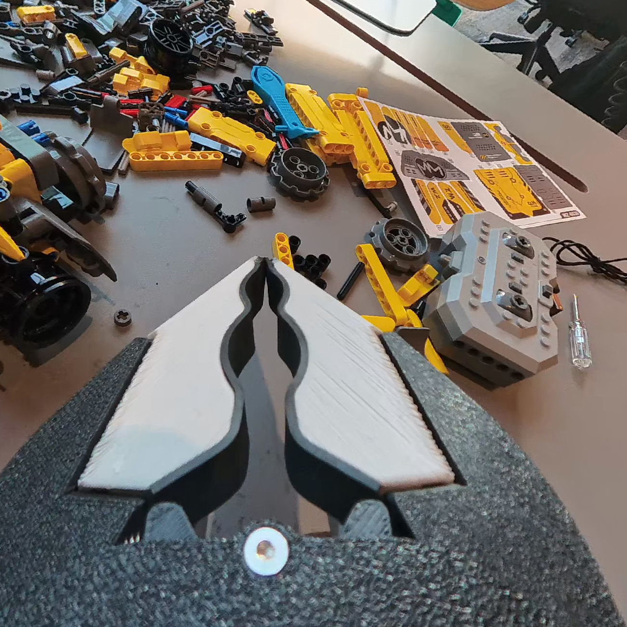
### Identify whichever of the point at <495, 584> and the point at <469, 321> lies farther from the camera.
Depth comparison of the point at <495, 584> and the point at <469, 321>: the farther is the point at <469, 321>.

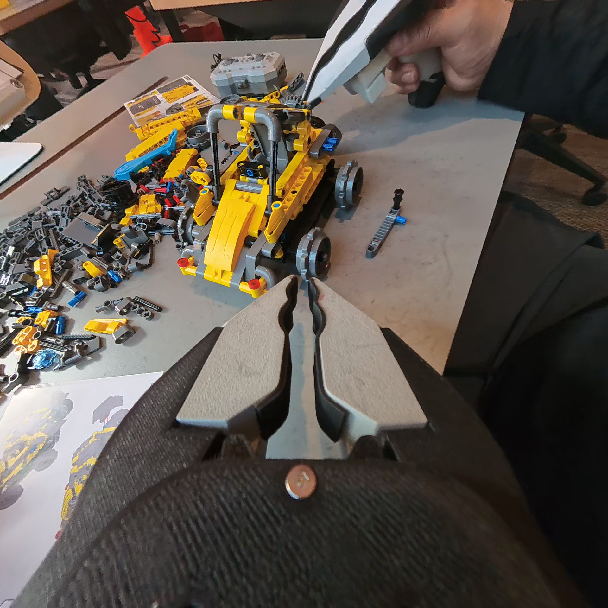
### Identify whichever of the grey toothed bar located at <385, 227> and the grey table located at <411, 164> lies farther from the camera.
Depth comparison of the grey toothed bar located at <385, 227> and the grey table located at <411, 164>: the farther is the grey table.

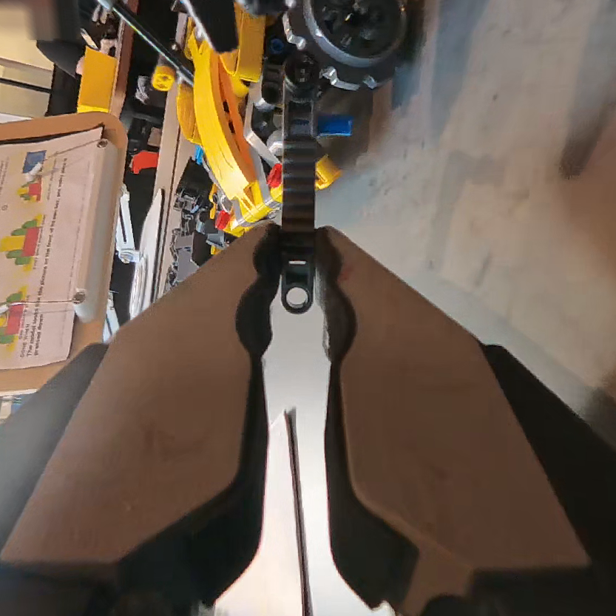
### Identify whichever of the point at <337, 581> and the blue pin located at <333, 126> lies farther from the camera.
Depth comparison of the point at <337, 581> and the blue pin located at <333, 126>: the farther is the point at <337, 581>.

